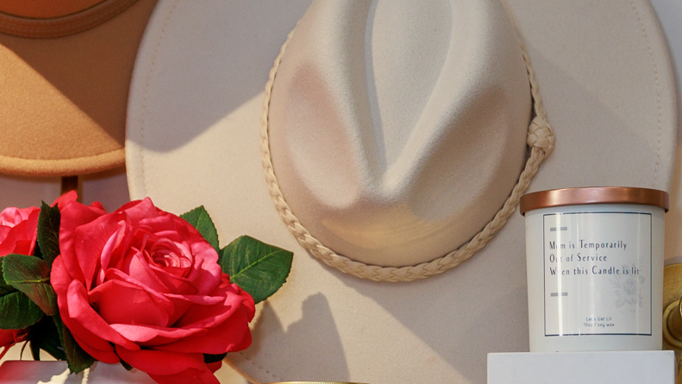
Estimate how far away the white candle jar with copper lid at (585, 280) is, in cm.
108.0
